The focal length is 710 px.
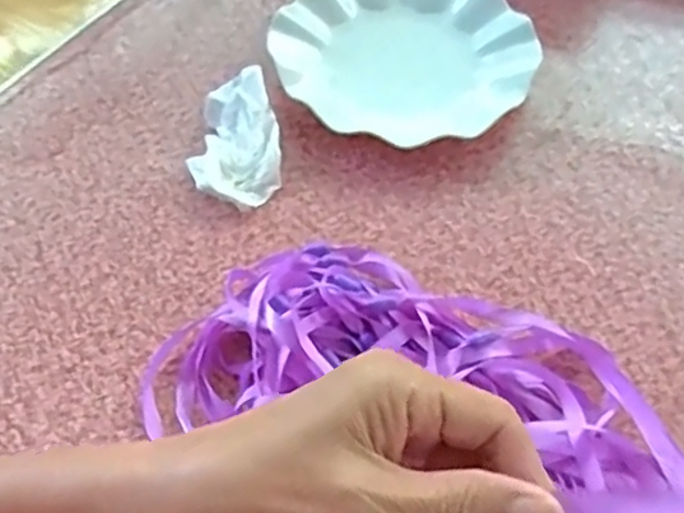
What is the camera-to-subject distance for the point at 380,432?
226mm

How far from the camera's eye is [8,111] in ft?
1.67

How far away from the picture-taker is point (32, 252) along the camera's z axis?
44.3 centimetres

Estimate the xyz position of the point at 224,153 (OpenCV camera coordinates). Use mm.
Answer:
(-78, -68, 478)

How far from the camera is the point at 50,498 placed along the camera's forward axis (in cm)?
24.1

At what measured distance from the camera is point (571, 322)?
1.397ft

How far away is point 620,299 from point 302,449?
282mm

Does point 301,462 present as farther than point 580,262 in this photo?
No

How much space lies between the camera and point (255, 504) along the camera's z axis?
214 mm

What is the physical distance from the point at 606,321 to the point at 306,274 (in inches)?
7.17

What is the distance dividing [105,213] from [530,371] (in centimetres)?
28.1

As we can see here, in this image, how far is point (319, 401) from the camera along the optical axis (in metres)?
0.23

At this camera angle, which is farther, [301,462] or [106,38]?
[106,38]

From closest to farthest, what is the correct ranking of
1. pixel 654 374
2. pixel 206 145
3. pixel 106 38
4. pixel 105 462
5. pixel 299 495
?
pixel 299 495
pixel 105 462
pixel 654 374
pixel 206 145
pixel 106 38

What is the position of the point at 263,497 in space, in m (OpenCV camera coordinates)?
(-0.024, 0.074, 0.215)

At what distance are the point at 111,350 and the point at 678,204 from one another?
0.37m

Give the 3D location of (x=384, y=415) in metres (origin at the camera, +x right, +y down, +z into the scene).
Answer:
(0.013, 0.051, 0.226)

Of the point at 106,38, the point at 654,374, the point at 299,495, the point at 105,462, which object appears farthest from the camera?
the point at 106,38

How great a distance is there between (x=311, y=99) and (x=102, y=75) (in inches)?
6.18

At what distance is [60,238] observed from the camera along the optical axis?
0.45 metres

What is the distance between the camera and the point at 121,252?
1.458 ft

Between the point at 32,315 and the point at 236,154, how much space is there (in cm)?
16.2

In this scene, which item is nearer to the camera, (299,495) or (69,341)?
(299,495)
